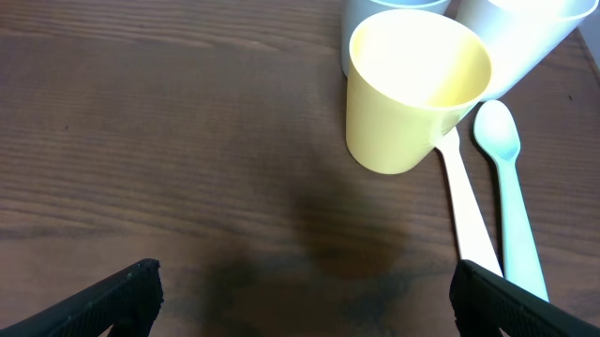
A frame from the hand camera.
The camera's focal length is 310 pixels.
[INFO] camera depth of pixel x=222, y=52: 27.9 centimetres
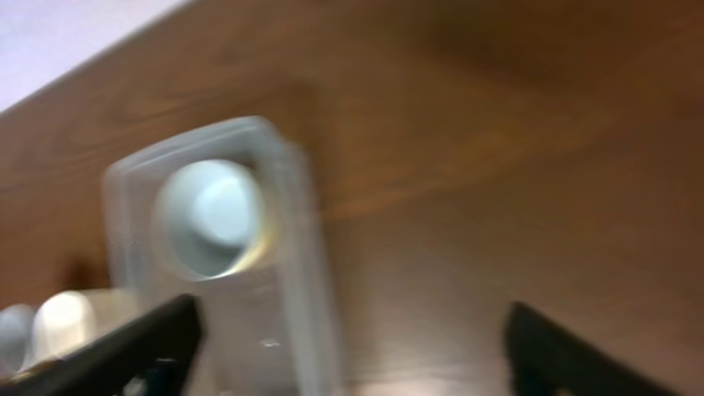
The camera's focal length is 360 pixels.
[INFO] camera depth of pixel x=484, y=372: 32.7 centimetres
